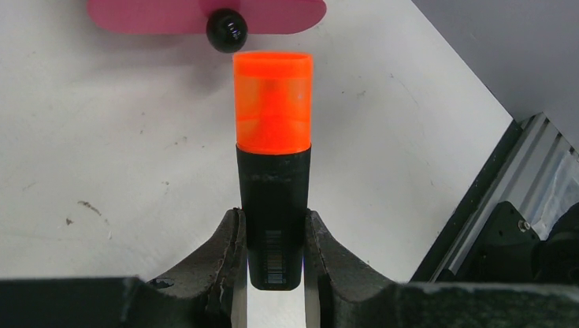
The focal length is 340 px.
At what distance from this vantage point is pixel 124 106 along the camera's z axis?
0.277m

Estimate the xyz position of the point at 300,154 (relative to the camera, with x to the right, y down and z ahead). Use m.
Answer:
(0.004, -0.003, 0.122)

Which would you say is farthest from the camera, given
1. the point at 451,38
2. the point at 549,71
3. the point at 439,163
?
the point at 451,38

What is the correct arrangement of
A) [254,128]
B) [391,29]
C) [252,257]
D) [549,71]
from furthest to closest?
[549,71] → [391,29] → [252,257] → [254,128]

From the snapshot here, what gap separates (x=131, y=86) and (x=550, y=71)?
0.561 meters

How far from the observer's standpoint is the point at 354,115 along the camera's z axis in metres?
0.375

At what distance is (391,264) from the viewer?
32.8 cm

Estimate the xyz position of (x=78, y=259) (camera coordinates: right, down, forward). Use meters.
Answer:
(-0.144, 0.065, 0.226)

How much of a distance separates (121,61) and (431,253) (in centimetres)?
34.8

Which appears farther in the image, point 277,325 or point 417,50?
point 417,50

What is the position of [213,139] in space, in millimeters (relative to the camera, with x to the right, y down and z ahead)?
(-66, -21, 299)

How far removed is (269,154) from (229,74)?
0.232 metres

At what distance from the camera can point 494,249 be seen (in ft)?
1.189

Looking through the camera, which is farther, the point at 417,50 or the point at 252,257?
the point at 417,50

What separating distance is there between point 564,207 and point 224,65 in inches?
19.27

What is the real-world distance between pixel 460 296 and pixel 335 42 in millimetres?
406

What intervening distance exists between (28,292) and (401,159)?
1.245 feet

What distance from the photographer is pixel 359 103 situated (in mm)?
385

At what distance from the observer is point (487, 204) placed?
0.414 metres

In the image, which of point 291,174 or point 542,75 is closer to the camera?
point 291,174

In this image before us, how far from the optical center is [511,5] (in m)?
0.490

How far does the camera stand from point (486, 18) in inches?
20.44

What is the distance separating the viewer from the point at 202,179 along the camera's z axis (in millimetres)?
282
